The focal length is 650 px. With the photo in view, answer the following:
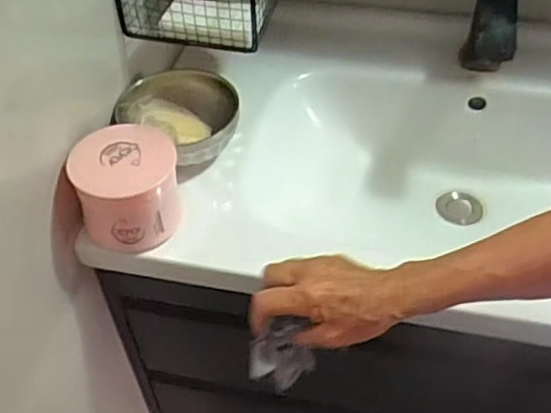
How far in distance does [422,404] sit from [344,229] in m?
0.234

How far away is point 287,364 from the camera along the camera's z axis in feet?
1.779

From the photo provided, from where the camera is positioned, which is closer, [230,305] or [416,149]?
[230,305]

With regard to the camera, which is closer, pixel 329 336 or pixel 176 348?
pixel 329 336

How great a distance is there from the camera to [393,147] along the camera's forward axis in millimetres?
862

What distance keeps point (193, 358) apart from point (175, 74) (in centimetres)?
35.0

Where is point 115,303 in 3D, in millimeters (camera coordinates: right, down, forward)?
(-188, 115, 770)

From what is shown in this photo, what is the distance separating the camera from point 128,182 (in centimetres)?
59.8

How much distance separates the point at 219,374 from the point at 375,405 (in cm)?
20.1

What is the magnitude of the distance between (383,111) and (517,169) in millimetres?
198

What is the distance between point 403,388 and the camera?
2.486ft

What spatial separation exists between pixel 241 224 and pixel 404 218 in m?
0.221

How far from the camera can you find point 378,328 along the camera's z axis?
0.510 m

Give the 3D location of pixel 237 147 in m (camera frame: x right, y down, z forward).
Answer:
(-0.044, -0.068, 0.754)

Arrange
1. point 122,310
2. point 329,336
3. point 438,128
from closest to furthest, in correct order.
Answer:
1. point 329,336
2. point 122,310
3. point 438,128

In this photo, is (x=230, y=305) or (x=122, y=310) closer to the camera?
(x=230, y=305)

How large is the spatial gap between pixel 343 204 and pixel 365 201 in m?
0.031

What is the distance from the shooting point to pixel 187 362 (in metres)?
0.839

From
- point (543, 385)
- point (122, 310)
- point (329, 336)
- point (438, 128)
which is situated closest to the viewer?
point (329, 336)

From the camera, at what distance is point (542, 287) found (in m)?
0.493

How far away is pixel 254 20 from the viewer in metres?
0.674

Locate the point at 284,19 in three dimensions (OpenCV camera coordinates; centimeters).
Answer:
(1.2, -24.9, 86.7)

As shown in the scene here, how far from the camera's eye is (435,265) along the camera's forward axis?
1.678 feet
